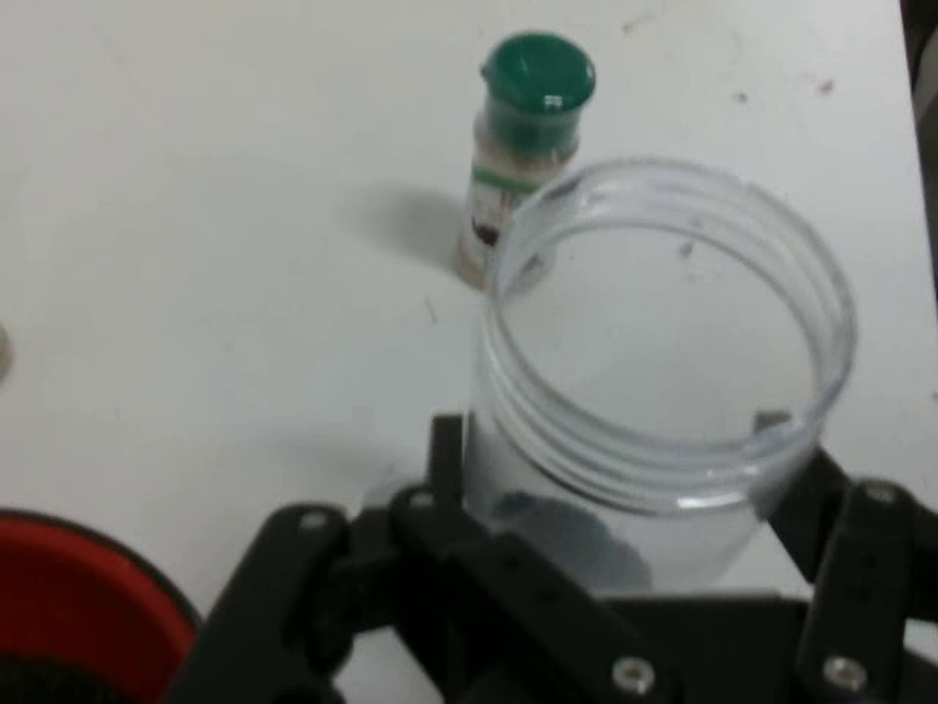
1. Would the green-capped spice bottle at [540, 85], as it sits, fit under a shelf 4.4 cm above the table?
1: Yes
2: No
2
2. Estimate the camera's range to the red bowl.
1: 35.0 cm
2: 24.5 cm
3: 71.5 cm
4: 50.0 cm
2
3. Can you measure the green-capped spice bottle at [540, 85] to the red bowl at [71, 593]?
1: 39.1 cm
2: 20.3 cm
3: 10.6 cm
2
